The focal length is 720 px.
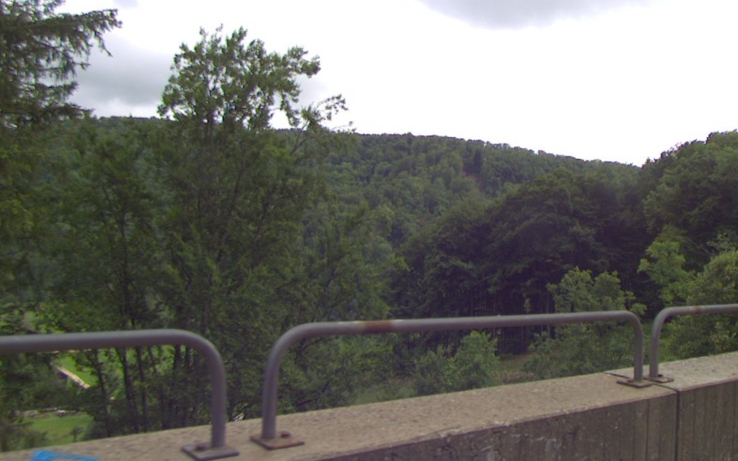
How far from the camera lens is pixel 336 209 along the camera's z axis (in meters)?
22.9

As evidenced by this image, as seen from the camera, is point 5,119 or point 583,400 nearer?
point 5,119

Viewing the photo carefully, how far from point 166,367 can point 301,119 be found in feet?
27.9

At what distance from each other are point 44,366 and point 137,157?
6.77 metres

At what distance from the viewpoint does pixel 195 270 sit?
20.7 metres

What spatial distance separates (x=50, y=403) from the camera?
60.4 feet

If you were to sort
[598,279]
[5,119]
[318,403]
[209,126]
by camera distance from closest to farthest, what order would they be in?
1. [5,119]
2. [318,403]
3. [209,126]
4. [598,279]

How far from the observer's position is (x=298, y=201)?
74.0 feet

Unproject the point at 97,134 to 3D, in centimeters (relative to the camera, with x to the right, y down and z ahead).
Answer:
(-835, -283, 2298)

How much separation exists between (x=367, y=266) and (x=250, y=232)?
3775 millimetres

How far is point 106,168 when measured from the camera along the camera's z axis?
817 inches

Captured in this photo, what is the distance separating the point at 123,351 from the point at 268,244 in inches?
217

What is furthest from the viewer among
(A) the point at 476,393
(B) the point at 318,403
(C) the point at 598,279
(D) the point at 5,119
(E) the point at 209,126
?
(A) the point at 476,393

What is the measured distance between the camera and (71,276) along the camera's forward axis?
1946 centimetres

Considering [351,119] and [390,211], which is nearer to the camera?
[351,119]

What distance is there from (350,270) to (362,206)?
226 centimetres

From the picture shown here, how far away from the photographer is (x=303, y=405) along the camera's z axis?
21.0m

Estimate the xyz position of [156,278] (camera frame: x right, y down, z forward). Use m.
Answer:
(-6.76, 1.49, 23.43)

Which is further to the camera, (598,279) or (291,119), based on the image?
(598,279)

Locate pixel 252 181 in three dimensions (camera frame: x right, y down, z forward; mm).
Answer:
(-3254, -1326, 20634)

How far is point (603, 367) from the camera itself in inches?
1426

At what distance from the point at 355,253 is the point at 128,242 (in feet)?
25.5

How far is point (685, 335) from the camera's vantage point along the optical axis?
180 feet
